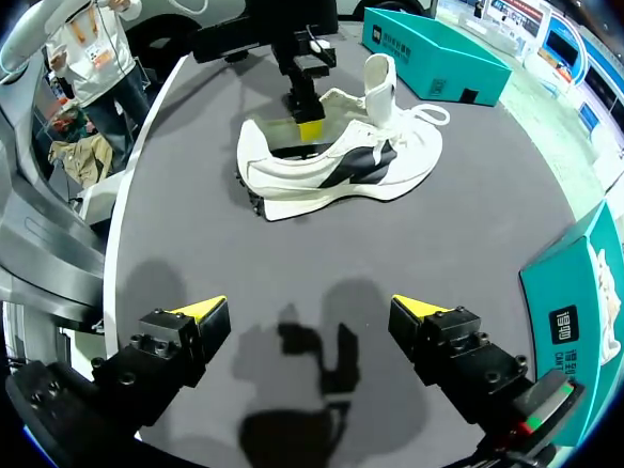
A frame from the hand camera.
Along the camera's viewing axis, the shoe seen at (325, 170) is 222 mm out.
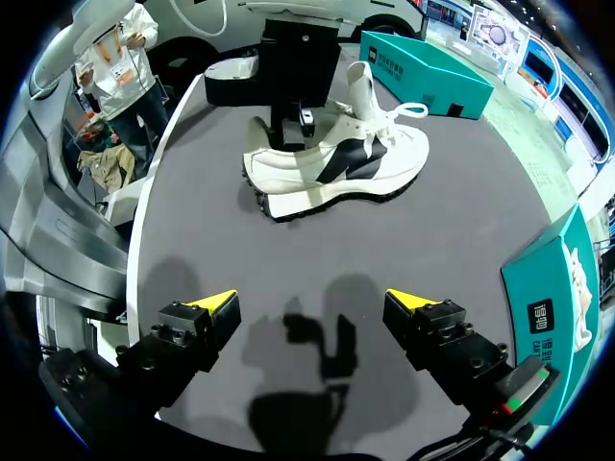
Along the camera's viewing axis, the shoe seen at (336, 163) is 234 mm out.
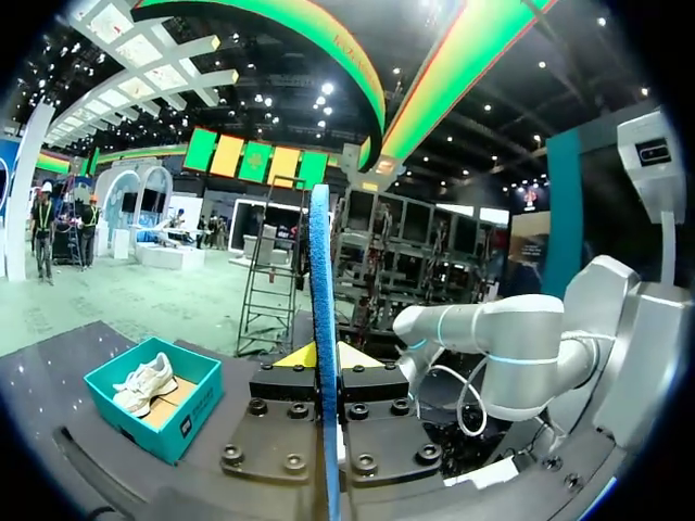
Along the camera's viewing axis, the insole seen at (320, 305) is 89 mm out.
